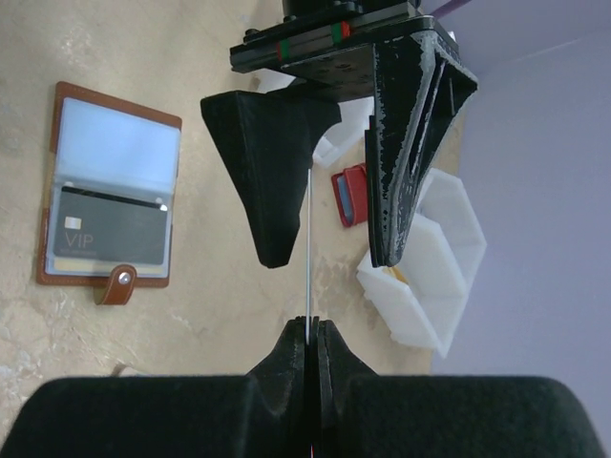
the thin dark credit card, width
Give it in centimetres. 5.2 cm
The thin dark credit card, length end to end, in centimetres? 8.4 cm
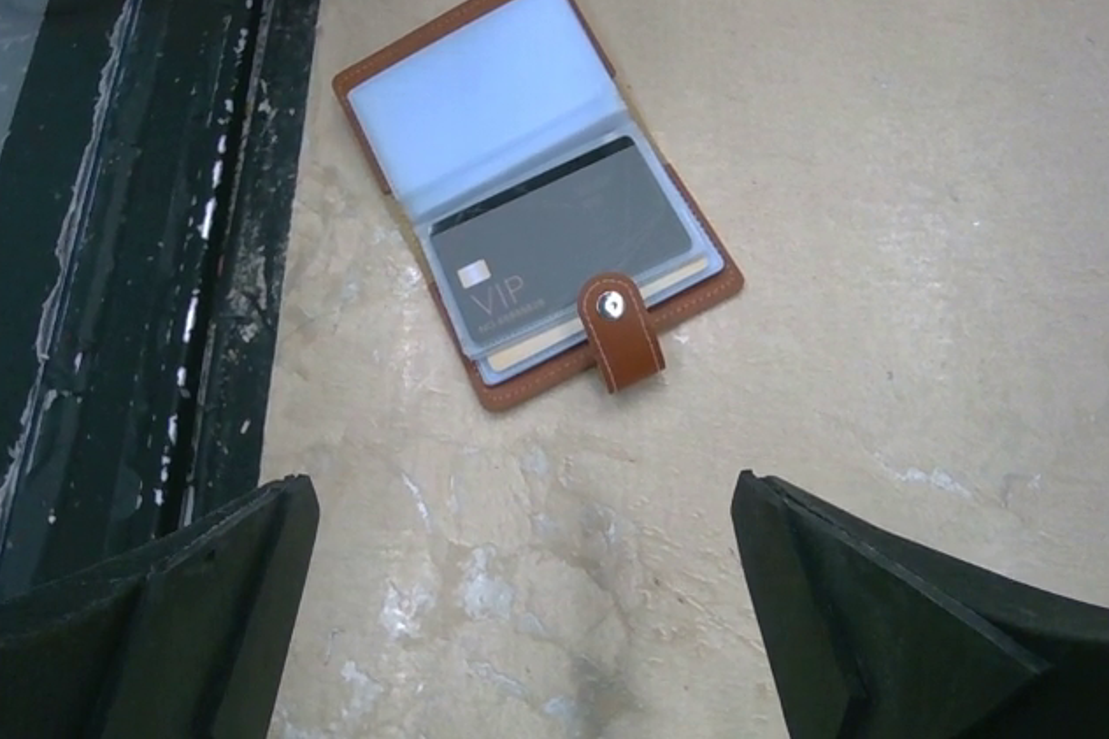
the card holder at (486, 90), width
Give it in centimetres. 9.9 cm
